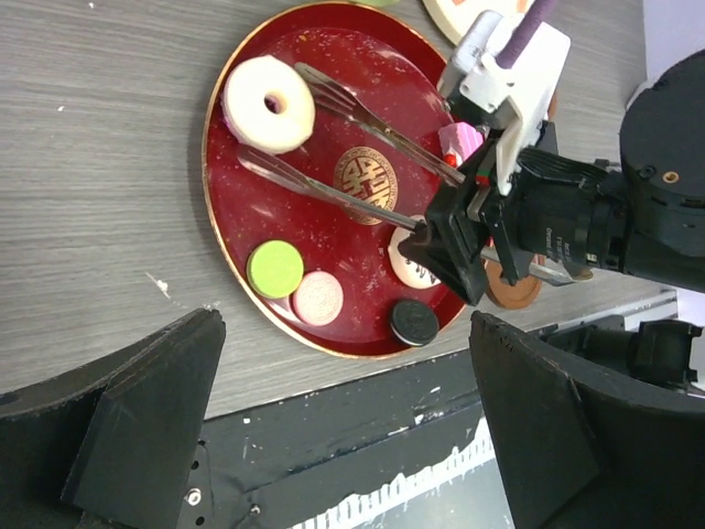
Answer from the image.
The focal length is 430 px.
To pick up the green macaron at (275,265), how wide is it across? Answer: 4.4 centimeters
What distance is the green macaron at (275,265) from the camera at? Answer: 33.0 centimeters
width of the white iced donut at (268,99)? Answer: 6.8 centimeters
